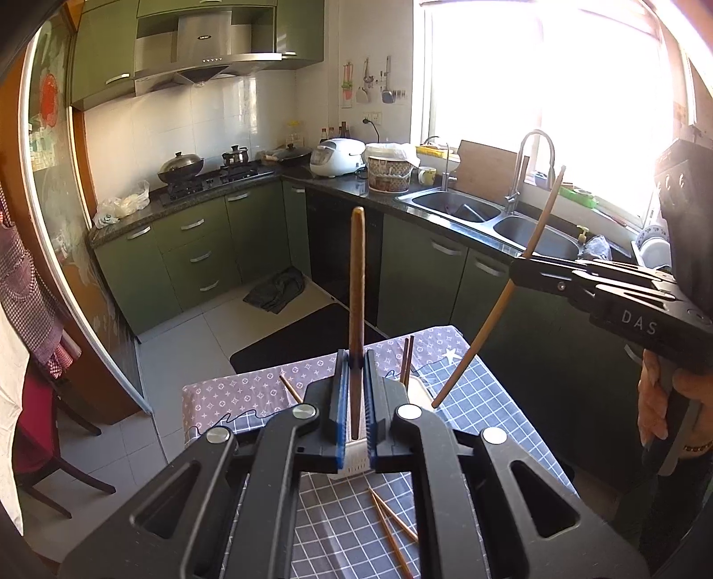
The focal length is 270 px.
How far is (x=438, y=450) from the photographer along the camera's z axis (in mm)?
61

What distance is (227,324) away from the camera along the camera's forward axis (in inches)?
64.28

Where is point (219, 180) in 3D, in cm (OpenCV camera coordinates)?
(-86.4, -71.3, 150.6)

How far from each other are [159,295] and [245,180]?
901 millimetres

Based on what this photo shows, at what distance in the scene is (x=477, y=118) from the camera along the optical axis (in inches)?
46.04

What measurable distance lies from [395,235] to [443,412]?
0.808m

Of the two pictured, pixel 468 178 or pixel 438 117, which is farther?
pixel 438 117

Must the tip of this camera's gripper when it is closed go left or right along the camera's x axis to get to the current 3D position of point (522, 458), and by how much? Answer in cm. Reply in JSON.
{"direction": "right", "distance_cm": 4.4}

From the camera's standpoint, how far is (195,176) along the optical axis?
5.006 feet

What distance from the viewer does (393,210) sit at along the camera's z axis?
1.043 meters

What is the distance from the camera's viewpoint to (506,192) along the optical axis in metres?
1.085

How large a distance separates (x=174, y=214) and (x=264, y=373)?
4.152 feet

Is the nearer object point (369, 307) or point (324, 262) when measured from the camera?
point (369, 307)

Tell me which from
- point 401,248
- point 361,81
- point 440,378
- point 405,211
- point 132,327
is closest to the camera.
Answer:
point 440,378

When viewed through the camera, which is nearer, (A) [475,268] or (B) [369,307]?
(A) [475,268]

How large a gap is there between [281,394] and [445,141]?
156.6 cm

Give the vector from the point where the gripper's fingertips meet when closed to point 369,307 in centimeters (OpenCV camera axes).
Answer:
(8.4, 5.1, 135.2)

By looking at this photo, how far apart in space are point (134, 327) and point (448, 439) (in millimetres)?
1947

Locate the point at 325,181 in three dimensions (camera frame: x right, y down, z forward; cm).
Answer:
(-15.0, -58.5, 137.5)

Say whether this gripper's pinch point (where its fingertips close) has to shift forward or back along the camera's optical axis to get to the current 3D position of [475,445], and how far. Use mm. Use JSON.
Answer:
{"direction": "back", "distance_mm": 65}

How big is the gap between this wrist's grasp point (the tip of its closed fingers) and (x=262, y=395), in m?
0.408

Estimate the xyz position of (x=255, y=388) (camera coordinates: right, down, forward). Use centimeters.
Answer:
(-18.9, 18.5, 47.6)

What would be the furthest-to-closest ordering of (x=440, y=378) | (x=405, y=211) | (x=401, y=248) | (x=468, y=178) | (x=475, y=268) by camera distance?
1. (x=468, y=178)
2. (x=401, y=248)
3. (x=405, y=211)
4. (x=475, y=268)
5. (x=440, y=378)

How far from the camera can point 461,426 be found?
0.410 meters

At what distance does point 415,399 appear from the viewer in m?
0.303

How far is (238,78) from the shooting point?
146.4 centimetres

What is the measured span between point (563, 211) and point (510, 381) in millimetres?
805
